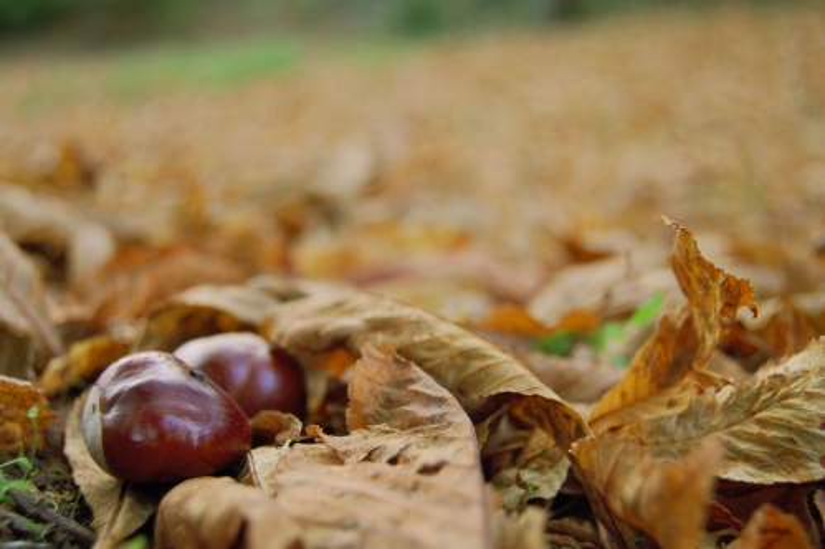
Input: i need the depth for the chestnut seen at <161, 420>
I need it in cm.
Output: roughly 22.5 cm
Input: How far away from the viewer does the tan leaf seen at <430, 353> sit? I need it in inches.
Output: roughly 10.1 in
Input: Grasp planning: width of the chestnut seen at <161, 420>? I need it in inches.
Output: roughly 1.3 in
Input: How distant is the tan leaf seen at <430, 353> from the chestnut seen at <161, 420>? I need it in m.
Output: roughly 0.064 m
